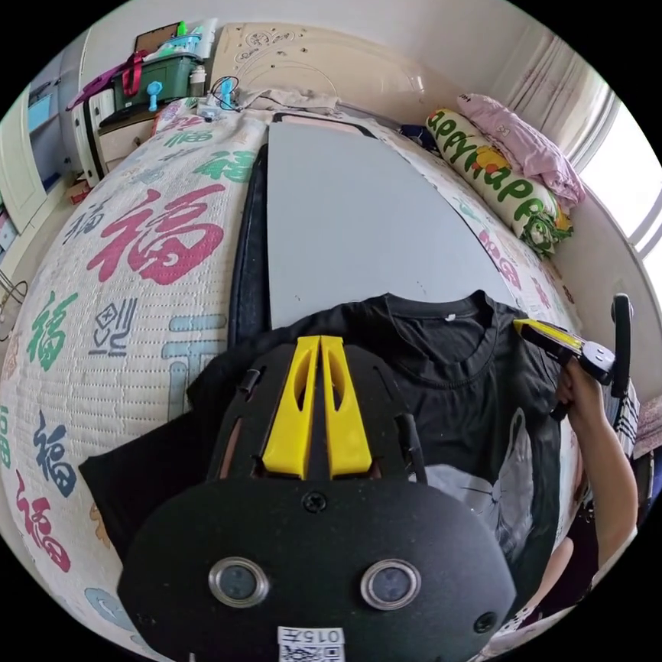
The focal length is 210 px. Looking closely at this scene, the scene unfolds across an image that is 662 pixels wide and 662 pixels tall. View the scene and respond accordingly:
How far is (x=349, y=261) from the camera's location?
0.33 m

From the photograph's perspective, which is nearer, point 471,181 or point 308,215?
point 308,215

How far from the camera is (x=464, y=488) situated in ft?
0.69

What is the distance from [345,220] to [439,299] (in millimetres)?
226

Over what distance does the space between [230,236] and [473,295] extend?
0.46 metres

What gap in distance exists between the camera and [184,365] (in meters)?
0.21

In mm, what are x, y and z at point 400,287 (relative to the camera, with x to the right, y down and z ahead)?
(113, -69, 333)

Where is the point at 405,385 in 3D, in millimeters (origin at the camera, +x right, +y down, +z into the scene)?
(92, 66, 251)

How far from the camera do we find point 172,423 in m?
0.17

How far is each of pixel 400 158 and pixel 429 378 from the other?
98.4cm

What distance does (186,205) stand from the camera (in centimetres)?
32.3

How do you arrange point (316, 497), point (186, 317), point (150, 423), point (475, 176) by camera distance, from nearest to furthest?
point (316, 497) → point (150, 423) → point (186, 317) → point (475, 176)

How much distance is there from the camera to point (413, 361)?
10.34 inches

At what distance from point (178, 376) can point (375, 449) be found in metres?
0.23

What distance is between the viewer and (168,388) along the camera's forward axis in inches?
7.67

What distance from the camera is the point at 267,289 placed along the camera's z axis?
0.888 feet

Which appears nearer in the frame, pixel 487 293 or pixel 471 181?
pixel 487 293

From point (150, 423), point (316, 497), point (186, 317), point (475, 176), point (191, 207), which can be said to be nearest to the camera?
point (316, 497)

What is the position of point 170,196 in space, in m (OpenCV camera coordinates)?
(-0.338, -0.289, 0.325)

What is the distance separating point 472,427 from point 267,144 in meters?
0.87

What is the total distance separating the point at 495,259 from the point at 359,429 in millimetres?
767

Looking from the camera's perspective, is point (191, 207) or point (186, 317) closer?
point (186, 317)

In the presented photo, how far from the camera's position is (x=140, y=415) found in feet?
0.56
